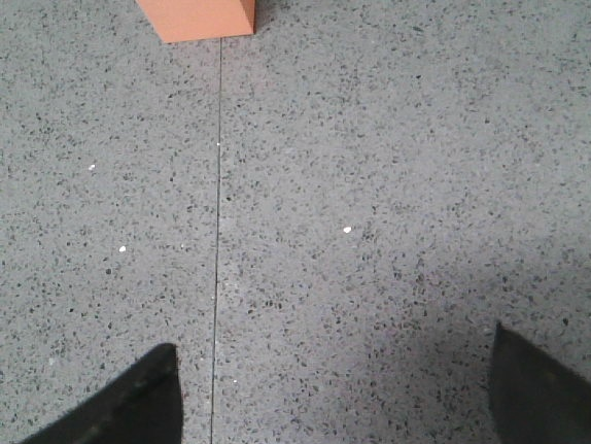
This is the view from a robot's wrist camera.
Along the approach axis only, how far from the fingertips to the orange cube? Reply in plain English.
Answer:
It's 0.240 metres.
The orange cube, left or right of the fingertips, and how much? Reply in plain English.
Answer:
For the orange cube: 0.096 metres left.
